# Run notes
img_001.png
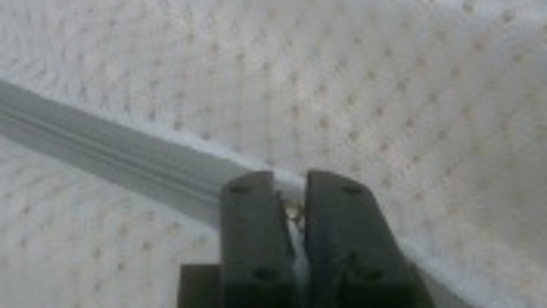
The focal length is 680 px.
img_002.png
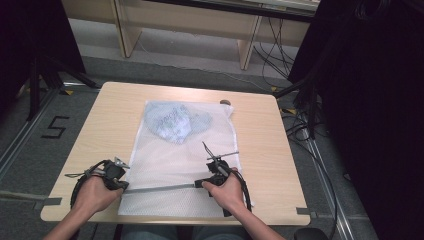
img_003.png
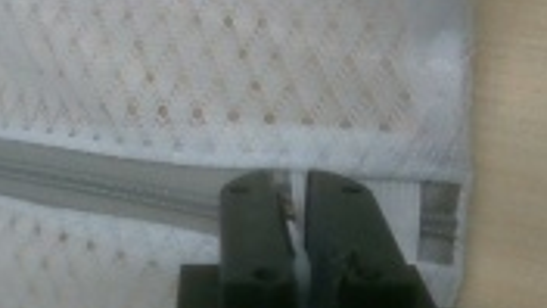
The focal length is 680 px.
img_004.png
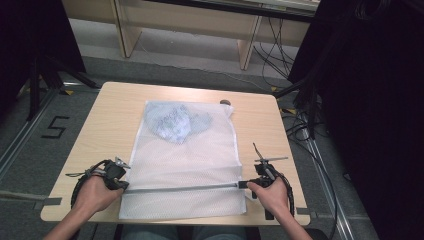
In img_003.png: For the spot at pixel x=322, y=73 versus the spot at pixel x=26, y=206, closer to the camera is the spot at pixel x=322, y=73.
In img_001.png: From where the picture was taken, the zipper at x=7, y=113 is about 0.189 m away.
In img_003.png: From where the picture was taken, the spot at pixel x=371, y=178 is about 0.132 m away.
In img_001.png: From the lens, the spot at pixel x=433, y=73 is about 0.146 m away.
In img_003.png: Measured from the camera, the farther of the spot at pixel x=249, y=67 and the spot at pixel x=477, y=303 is the spot at pixel x=249, y=67.
